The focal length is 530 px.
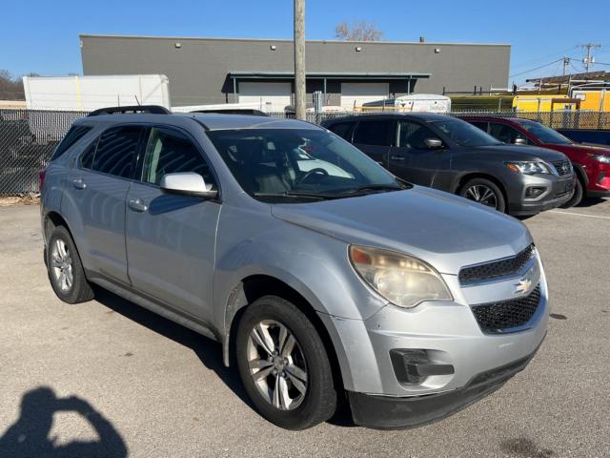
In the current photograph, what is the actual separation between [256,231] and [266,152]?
91cm

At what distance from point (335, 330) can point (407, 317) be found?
36cm

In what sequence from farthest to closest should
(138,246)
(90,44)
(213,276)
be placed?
(90,44)
(138,246)
(213,276)

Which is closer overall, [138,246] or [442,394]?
[442,394]

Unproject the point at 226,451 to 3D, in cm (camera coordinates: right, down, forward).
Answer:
(-42, 118, 283)

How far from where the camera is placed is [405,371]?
253cm

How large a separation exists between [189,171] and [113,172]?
99 centimetres

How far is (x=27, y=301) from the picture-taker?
17.0ft

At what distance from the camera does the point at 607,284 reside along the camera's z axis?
18.1ft

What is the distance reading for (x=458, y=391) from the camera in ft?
8.49

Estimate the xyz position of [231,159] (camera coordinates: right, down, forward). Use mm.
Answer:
(-490, -458, 3531)

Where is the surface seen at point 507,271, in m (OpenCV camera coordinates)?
(1.08, 0.23, 2.83)

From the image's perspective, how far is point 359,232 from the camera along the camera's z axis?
2.79m

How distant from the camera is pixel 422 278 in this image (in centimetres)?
261

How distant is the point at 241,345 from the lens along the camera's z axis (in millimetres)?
3145

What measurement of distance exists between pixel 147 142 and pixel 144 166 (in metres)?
0.20

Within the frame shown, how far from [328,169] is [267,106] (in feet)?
89.8

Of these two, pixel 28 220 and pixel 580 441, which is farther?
pixel 28 220

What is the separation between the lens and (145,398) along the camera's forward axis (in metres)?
3.36

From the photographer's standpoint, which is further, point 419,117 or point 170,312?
point 419,117

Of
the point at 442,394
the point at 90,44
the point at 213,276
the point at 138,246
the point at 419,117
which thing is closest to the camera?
the point at 442,394

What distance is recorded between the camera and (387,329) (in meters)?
2.51

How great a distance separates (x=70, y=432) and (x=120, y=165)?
82.6 inches
